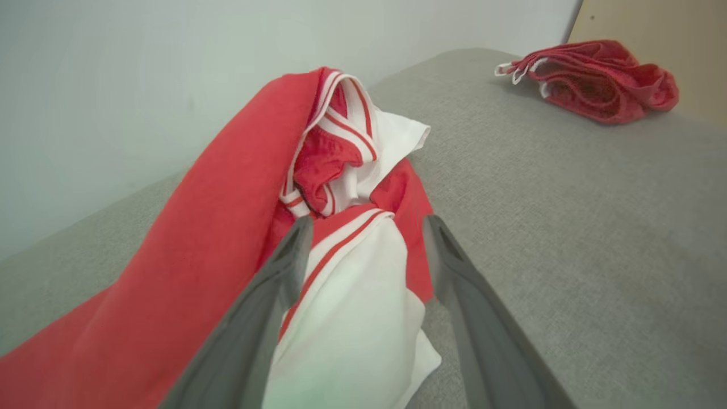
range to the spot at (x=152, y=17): 299 mm
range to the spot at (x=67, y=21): 255 mm
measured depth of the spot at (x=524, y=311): 159 mm
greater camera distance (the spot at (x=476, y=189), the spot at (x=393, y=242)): the spot at (x=476, y=189)
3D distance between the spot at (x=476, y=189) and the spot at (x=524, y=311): 99 mm
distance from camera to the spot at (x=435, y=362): 141 mm
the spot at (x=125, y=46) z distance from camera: 297 mm
